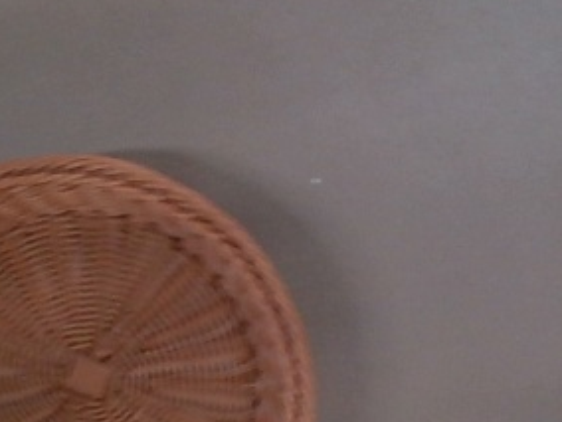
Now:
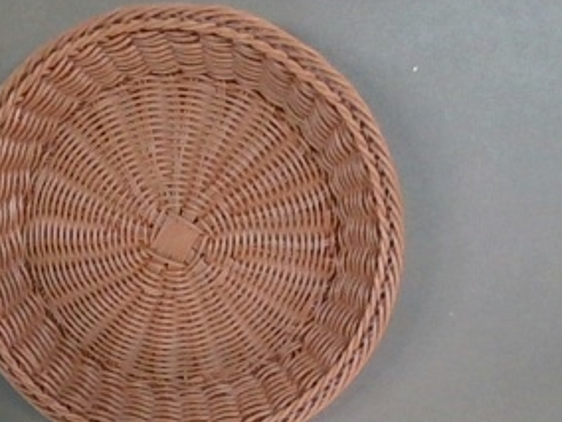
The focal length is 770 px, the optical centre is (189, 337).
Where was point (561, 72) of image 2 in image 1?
[475, 169]
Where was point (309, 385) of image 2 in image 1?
out of view
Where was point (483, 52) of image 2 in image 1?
[387, 157]
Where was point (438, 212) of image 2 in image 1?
[361, 326]
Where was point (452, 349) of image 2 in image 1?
out of view
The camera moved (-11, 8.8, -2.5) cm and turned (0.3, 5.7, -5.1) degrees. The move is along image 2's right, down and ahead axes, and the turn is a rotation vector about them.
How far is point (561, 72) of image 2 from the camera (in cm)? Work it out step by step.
In image 1: (475, 169)
Lens distortion: small
Without the rotation = (475, 169) rotated by (-0.3, -5.7, 5.1) degrees = (403, 200)
Parallax in x = 403 - 561 = -158 px
Pixels from centre = 403 - 189 = 214 px
Depth = (focal length · move right - pixels from centre · move ahead) / parallax = (770 · (-11) - 214 · (-2.5)) / (-158) = (-8470 - (-535)) / (-158) = -7935 / (-158) = 50.2 cm
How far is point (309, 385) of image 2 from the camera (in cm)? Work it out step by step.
In image 1: out of view, so can't triangulate
Depth by eye ≈ 51.5 cm
